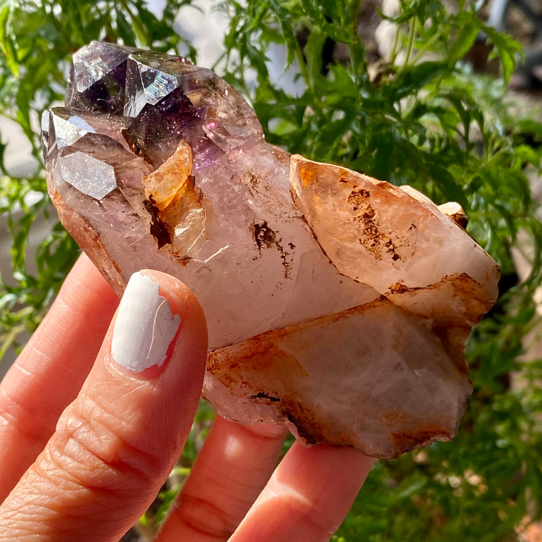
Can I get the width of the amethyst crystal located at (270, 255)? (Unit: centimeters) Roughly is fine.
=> 4 centimeters
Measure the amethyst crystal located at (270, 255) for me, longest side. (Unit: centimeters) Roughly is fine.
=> 8 centimeters
